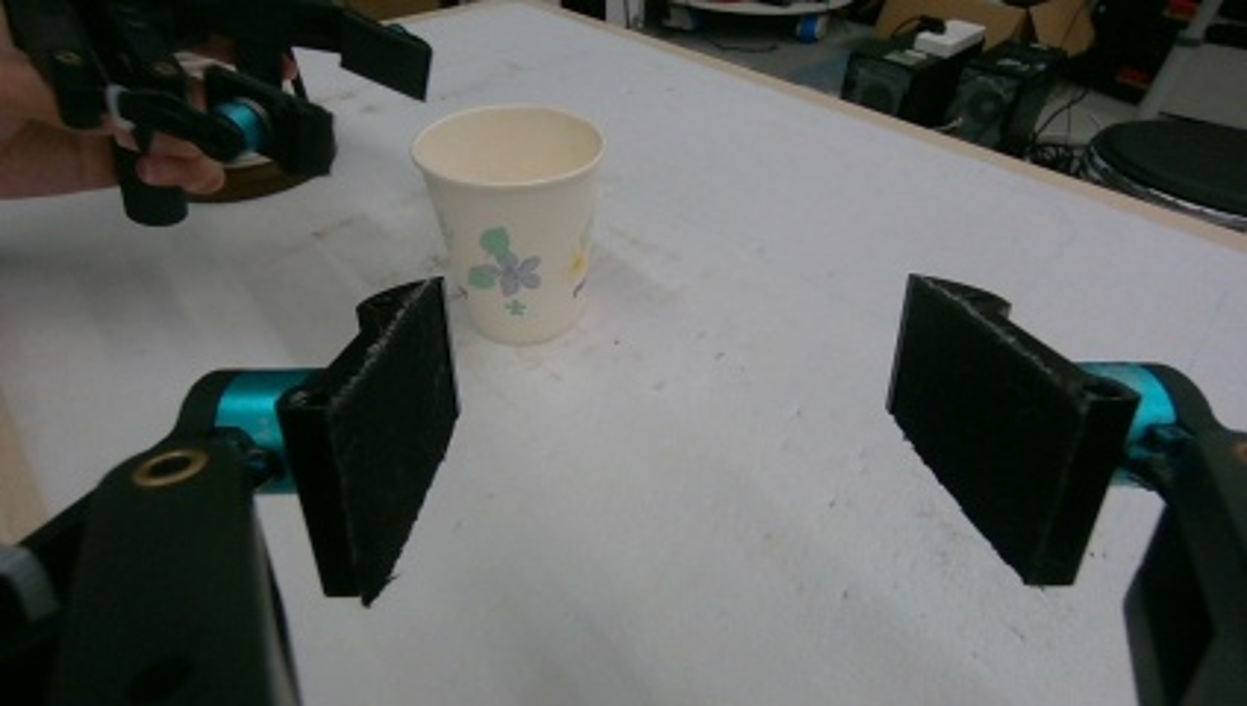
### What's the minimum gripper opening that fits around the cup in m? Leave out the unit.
0.058

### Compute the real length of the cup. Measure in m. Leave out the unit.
0.098

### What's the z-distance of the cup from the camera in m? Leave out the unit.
0.271

